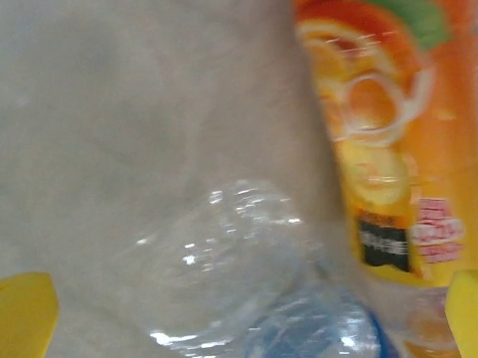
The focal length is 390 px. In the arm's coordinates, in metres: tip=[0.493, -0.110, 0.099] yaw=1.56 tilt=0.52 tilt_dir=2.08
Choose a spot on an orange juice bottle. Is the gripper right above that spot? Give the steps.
Orange juice bottle: pixel (389, 33)
Going straight down, the gripper lands at: (168, 198)
Offset right in the image ≈ 0.053 m
Offset up in the image ≈ 0.062 m
Image right, in the arm's axes = (cos(yaw), sin(yaw)) = (cos(1.56), sin(1.56)) = (0.011, 1.000)
Image up, in the arm's axes = (-sin(yaw), cos(yaw)) = (-1.000, 0.011)
Move = offset right × image right + offset up × image up = 0.053 × (0.011, 1.000) + 0.062 × (-1.000, 0.011) = (-0.061, 0.054) m
New position = tip + move = (0.493, -0.110) + (-0.061, 0.054) = (0.432, -0.056) m
Distance to move = √((-0.061)² + 0.054²) = 0.081 m
Lined up (within 0.02 m)? 0.081 ≥ 0.02, so no
